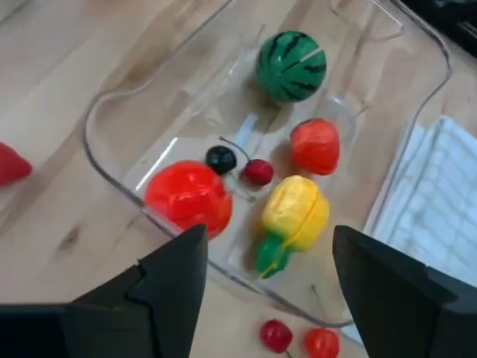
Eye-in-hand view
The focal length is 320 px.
Is the striped dark green ball near (291, 66) nearer to the camera than the pink-red ball near (187, 195), or the other way round? Answer in a sentence. The pink-red ball sits closer.
How much jaw opening does the striped dark green ball near (291, 66) require? (Unit: centimeters) Tell me briefly. roughly 6.2 cm
how far between the yellow fruit near (292, 211) and the striped dark green ball near (291, 66)
(Unit: centimeters) Tell me briefly. 12.7 cm or so.
The red fruit near (315, 146) is how far from the camera? (Unit: centimeters) Answer in a sentence. I'd estimate 26.6 cm.
